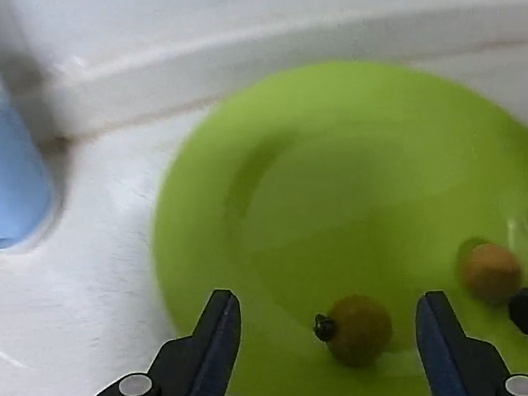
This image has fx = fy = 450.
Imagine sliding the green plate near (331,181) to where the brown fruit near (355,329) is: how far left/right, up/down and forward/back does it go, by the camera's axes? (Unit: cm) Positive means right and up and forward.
+0.9, -5.8, -7.2
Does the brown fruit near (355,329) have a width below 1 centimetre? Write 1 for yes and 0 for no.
0
